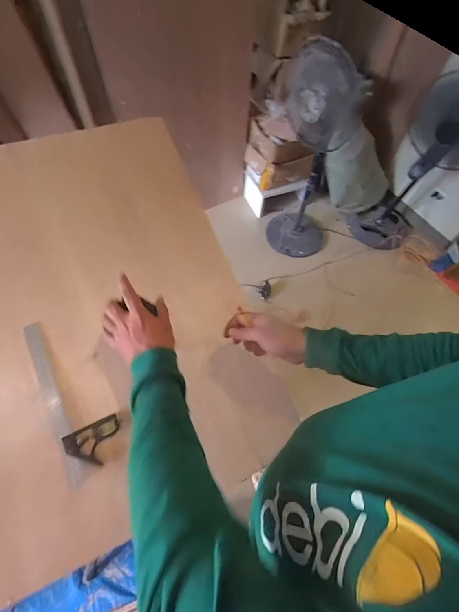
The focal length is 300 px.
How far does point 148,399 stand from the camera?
1.249 ft

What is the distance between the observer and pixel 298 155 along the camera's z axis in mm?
1653

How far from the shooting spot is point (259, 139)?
168.8 centimetres

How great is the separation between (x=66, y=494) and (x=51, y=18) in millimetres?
1682

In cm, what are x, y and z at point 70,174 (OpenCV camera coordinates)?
(-34.9, -28.9, 65.0)

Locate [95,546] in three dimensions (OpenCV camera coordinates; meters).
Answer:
(-0.210, 0.376, 0.464)

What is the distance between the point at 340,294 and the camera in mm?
1831

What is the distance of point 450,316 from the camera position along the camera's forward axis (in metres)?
1.779

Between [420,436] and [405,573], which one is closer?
[405,573]

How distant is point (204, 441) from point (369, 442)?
13.54 inches

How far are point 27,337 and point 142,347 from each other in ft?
0.881

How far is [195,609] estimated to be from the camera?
0.201 m

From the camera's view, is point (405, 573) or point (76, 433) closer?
point (405, 573)

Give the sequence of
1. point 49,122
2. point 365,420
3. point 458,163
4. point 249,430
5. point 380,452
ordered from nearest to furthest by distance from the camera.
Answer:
point 380,452 → point 365,420 → point 249,430 → point 458,163 → point 49,122

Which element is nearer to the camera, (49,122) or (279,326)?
(279,326)

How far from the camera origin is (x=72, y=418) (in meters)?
0.531

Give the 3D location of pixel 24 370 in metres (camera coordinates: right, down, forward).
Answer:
(-0.372, 0.117, 0.536)

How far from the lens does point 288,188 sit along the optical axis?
1.881 metres

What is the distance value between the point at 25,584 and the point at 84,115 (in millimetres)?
1723

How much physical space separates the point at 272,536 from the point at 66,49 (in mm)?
1780

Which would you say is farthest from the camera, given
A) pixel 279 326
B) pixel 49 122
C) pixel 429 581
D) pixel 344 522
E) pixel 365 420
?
pixel 49 122

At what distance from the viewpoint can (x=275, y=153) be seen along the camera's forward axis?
1.716 meters

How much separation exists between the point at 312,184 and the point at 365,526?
1.598m
